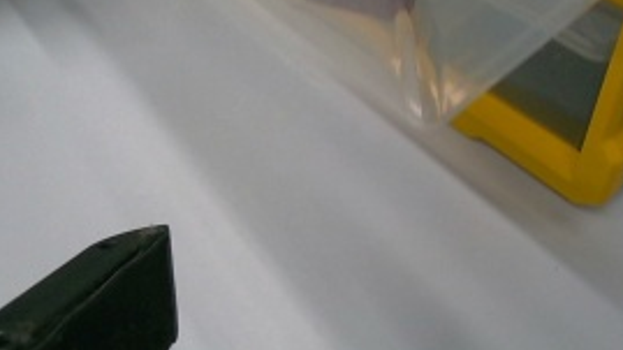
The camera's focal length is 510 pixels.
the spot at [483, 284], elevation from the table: 0.0 cm.
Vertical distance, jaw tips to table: 12.6 cm.
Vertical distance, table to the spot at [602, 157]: 5.0 cm.
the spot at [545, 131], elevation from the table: 2.8 cm.
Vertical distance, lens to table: 22.6 cm.
